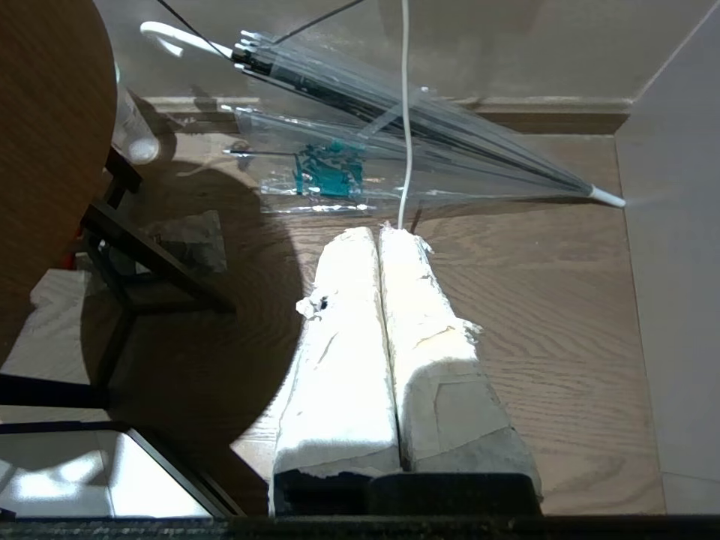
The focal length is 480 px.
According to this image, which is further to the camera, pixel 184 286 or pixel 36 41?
pixel 184 286

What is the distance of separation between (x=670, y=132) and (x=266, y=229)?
0.590 m

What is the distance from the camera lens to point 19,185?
241 millimetres

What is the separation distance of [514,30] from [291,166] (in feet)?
1.128

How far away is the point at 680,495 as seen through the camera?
63.5cm

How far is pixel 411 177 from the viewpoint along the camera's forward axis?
0.700 m

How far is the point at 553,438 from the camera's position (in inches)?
27.54

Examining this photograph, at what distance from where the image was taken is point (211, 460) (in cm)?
68.1

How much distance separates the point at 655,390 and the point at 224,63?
2.470ft

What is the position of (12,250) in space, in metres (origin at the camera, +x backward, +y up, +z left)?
(-0.253, 0.011, 0.193)

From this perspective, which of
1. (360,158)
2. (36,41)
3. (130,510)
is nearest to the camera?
(36,41)

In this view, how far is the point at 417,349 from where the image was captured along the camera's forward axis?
0.078 m

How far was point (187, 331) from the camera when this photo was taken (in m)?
0.728

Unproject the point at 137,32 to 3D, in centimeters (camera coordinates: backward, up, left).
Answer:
(-61.2, 31.1, 29.3)

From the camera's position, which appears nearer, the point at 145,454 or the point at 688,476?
the point at 145,454

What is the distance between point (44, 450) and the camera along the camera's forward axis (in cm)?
42.2

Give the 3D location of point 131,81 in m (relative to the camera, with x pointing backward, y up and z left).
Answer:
(-0.723, 0.292, 0.356)

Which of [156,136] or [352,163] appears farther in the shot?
[156,136]

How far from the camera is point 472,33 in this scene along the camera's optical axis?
623mm

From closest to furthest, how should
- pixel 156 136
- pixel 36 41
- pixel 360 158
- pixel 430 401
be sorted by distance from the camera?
1. pixel 430 401
2. pixel 36 41
3. pixel 360 158
4. pixel 156 136

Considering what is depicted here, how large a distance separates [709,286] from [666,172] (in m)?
0.173

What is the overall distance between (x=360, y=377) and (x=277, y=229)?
724 mm

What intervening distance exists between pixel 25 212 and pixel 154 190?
1.917 feet
